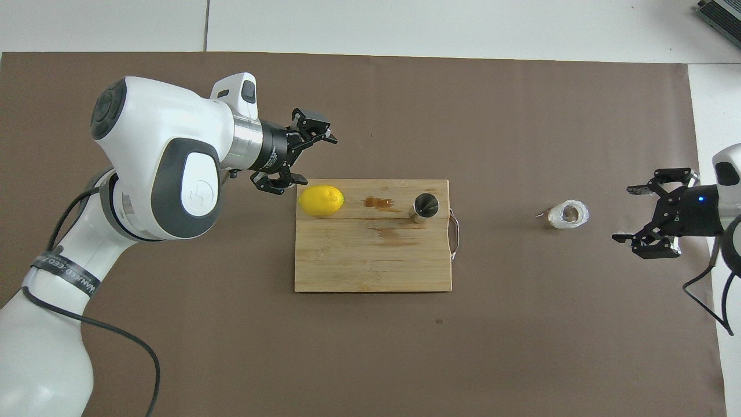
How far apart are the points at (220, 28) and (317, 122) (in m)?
0.508
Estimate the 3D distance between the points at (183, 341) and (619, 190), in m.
1.001
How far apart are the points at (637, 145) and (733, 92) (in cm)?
27.8
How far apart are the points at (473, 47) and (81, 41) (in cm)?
92.4
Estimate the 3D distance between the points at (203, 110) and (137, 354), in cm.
61.6
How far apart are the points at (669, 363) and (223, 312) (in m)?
0.960
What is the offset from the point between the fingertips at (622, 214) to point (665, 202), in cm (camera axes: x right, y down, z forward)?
2.1, -1.9, -7.3
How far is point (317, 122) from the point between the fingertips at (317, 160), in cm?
10.0
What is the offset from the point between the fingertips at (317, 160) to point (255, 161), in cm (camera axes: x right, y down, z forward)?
-6.8, 2.0, -14.5
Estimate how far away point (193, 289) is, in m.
0.846
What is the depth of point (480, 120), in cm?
91.8
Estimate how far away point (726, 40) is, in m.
0.941
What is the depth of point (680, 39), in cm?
95.4
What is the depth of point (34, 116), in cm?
90.1
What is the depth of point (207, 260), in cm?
85.8
